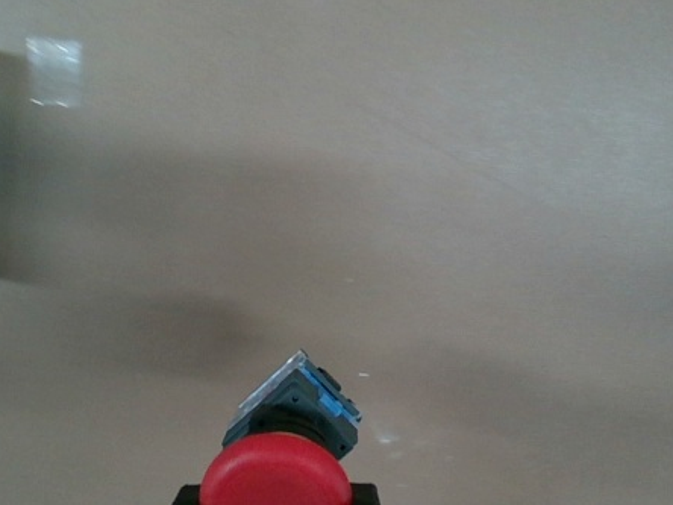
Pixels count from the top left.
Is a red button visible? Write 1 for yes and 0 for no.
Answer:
1
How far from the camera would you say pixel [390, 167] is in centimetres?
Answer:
29.0 centimetres
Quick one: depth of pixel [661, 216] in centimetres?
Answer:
29.2 centimetres
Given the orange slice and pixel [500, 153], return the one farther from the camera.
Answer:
Not in frame
